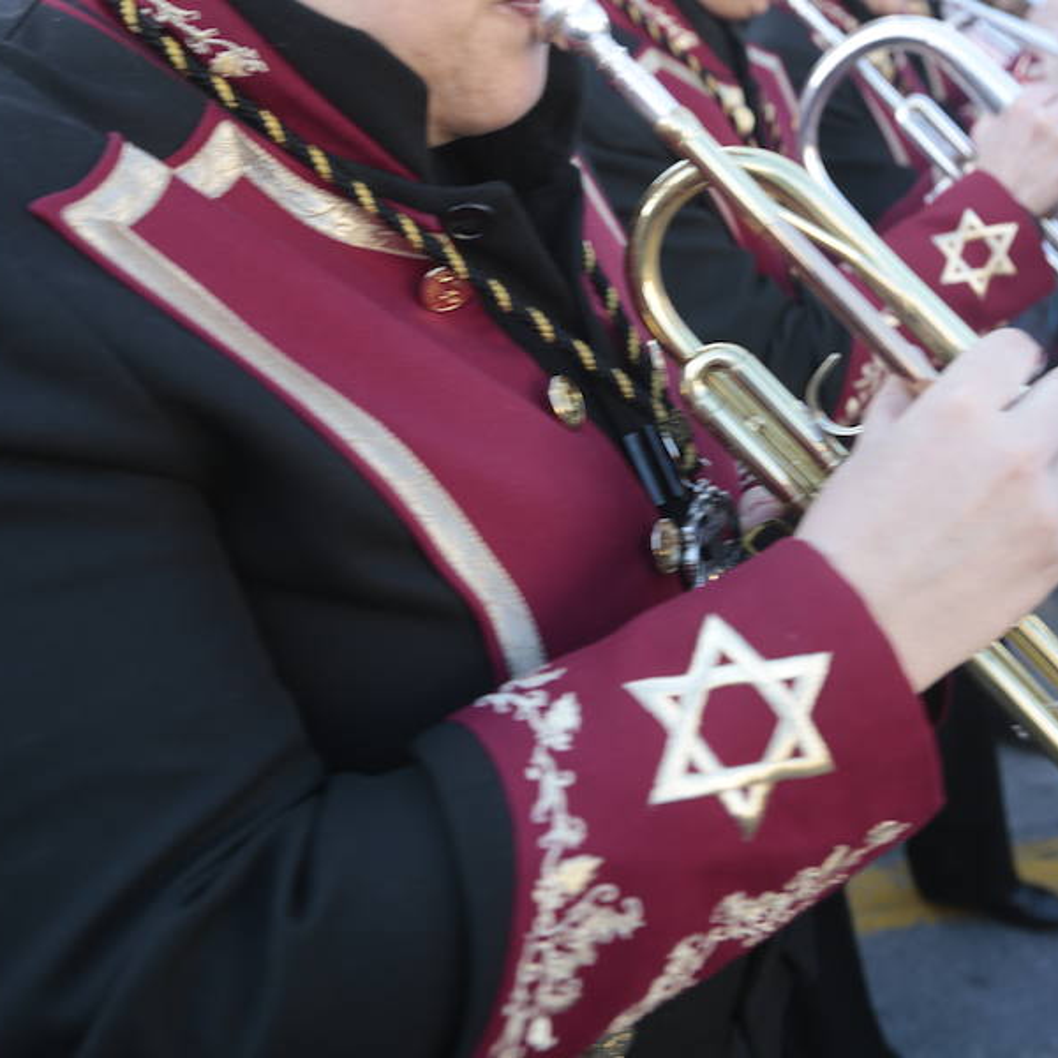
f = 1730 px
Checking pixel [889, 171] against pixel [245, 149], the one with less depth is pixel [245, 149].
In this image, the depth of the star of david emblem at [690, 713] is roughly 22.6 inches.
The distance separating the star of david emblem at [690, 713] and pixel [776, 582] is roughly 2.1 inches.
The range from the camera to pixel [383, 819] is 22.4 inches.
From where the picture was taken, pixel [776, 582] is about 23.0 inches away.
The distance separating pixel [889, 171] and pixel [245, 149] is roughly 29.7 inches.
